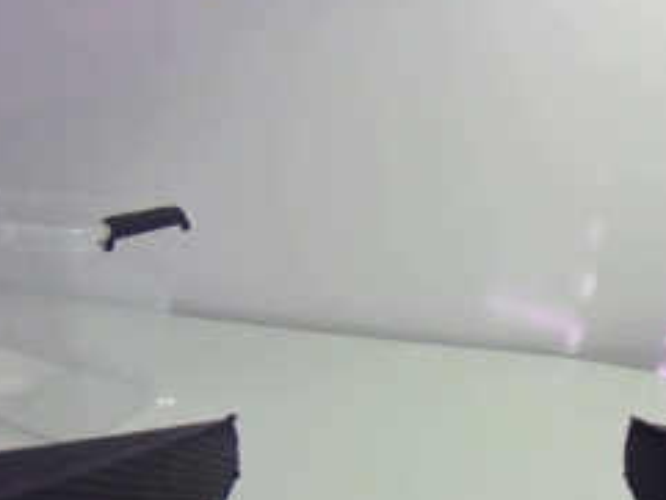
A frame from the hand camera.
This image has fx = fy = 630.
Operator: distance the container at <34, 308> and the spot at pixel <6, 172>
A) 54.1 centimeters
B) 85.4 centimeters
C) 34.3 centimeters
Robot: A
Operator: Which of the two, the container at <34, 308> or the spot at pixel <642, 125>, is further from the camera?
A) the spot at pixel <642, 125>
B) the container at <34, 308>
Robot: A
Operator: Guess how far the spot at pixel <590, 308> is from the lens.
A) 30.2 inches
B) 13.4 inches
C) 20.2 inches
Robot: A
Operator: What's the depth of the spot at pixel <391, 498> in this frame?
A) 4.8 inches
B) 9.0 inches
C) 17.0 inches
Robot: C
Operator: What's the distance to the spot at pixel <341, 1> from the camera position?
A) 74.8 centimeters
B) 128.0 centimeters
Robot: A
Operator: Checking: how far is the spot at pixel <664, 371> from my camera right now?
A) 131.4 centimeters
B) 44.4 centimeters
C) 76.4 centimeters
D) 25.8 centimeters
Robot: C
